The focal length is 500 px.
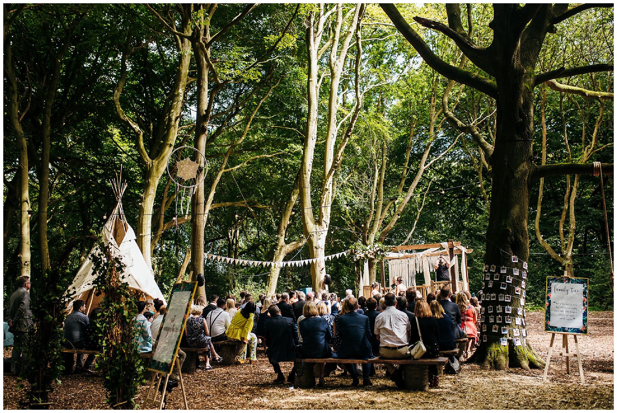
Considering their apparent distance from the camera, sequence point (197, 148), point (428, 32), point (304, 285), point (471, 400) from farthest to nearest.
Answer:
point (304, 285), point (428, 32), point (197, 148), point (471, 400)

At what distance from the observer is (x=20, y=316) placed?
6.75 m

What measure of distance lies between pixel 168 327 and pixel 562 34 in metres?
15.3

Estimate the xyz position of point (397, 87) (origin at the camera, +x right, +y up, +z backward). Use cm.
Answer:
(388, 518, -2166)

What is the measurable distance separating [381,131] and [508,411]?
16.8m

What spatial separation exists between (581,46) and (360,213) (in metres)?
12.8

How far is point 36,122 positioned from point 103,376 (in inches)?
545

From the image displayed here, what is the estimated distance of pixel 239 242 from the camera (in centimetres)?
3309

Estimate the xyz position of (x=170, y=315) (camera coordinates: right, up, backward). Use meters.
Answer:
(-1.55, -1.23, -5.58)

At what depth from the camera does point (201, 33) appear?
11250 mm

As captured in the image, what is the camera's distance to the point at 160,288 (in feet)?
90.8

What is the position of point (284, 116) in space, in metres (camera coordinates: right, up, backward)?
(-0.98, 3.64, -20.09)

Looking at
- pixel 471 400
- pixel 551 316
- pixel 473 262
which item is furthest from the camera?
pixel 473 262

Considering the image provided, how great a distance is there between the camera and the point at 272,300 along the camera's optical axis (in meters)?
11.3

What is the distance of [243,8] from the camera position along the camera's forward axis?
16375mm

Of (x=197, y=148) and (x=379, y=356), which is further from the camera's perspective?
(x=197, y=148)

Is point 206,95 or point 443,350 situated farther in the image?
point 206,95

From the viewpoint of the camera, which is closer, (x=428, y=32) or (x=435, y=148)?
(x=428, y=32)

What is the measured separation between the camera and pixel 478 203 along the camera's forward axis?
26.7 m

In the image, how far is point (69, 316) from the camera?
862 centimetres

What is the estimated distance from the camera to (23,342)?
6188 mm

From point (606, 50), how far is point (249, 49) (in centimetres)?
1122

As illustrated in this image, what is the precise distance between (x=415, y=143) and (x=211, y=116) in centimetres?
1176
